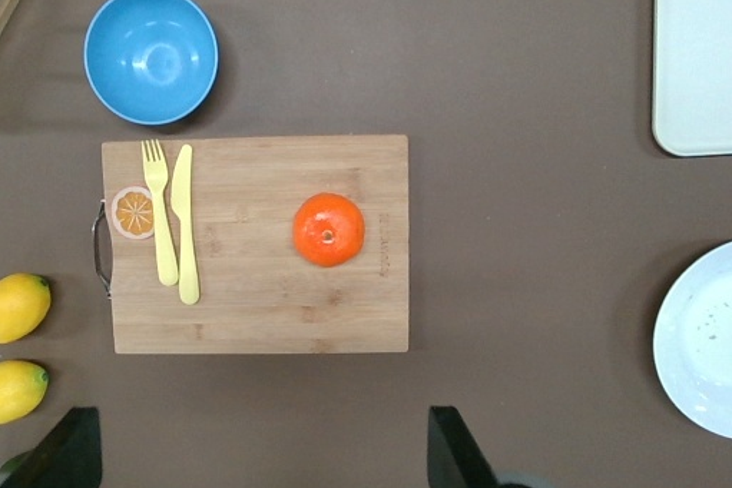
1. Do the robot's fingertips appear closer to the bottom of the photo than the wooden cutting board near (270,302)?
Yep.
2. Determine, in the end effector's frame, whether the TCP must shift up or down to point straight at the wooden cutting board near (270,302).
Shift down.
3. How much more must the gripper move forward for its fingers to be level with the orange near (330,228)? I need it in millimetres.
About 380 mm.
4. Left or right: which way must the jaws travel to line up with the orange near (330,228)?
I'm going with right.
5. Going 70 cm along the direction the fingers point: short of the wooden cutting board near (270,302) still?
Nope.
